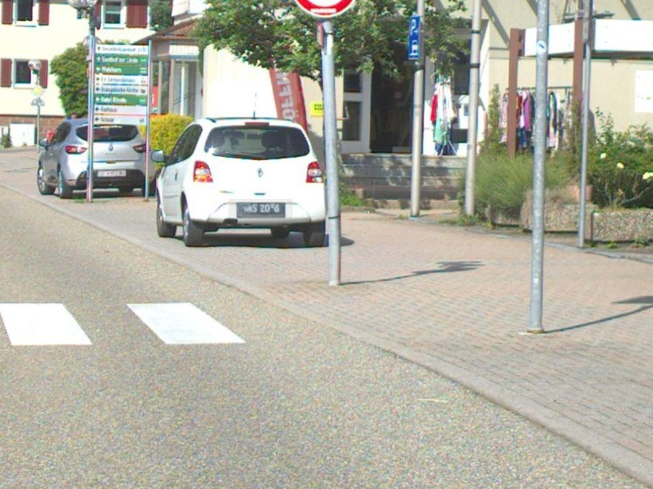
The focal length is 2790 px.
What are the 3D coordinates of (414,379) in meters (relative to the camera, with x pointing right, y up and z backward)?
(0.49, -0.75, -15.72)

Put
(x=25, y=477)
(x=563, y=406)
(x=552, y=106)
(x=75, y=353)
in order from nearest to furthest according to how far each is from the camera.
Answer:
(x=25, y=477), (x=563, y=406), (x=75, y=353), (x=552, y=106)

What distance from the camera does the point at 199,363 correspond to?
16670 millimetres

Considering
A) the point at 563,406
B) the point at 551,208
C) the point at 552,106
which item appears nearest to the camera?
the point at 563,406

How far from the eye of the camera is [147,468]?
1182 cm

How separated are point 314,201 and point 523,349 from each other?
13.8m

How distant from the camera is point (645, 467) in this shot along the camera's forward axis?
11.8m

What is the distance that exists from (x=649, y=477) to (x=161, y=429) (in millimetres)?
2818

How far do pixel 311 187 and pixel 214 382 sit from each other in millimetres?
15911

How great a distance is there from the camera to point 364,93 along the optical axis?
46.9 meters

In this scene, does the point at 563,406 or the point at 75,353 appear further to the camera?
the point at 75,353

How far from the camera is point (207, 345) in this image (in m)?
18.0

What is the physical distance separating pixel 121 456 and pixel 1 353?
521cm

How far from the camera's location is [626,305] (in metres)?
21.2

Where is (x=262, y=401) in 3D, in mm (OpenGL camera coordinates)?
(-337, -823, -14698)

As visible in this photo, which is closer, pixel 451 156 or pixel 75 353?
pixel 75 353

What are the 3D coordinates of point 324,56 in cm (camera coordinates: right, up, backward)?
(-2, 276, -4121)

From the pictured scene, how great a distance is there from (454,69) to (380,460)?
3678cm

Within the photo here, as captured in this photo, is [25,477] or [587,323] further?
[587,323]

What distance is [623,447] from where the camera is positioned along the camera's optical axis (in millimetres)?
12381

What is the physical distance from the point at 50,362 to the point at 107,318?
141 inches

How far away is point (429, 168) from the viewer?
4706 cm

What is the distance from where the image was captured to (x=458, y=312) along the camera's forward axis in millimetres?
20758
